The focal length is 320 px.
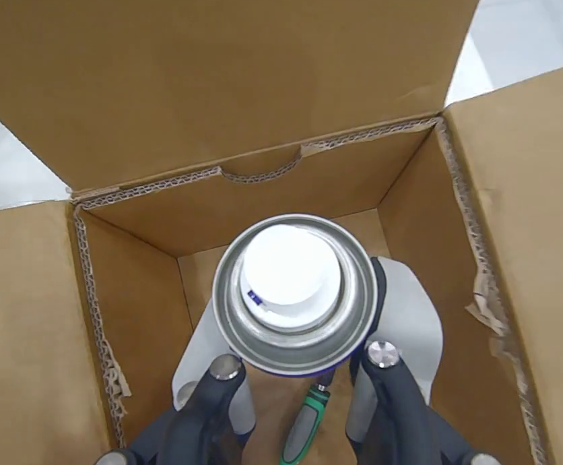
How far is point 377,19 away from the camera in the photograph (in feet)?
0.472

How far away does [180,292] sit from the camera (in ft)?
1.065

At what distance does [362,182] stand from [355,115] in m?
0.086

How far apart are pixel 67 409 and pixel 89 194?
11.7 cm

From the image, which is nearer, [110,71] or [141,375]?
[110,71]

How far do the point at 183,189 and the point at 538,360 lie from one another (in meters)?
0.232

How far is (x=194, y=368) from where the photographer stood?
0.096m

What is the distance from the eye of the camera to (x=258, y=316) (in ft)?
0.280

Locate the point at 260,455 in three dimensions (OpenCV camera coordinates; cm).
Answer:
(-2.3, 21.8, 29.5)

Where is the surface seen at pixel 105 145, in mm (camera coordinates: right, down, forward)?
(-88, -42, 175)

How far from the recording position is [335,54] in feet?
0.509

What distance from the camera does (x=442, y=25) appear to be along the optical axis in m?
0.151

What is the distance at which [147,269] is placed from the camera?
26.8 cm

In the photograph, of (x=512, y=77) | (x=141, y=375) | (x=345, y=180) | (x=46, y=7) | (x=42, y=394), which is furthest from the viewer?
(x=512, y=77)

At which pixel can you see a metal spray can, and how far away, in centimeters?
(293, 293), 8.1 centimeters

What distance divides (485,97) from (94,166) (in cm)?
22.6

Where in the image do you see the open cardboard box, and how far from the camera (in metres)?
(228, 48), 0.144 metres

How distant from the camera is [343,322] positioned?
8.4 centimetres

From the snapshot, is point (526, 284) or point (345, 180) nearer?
point (526, 284)
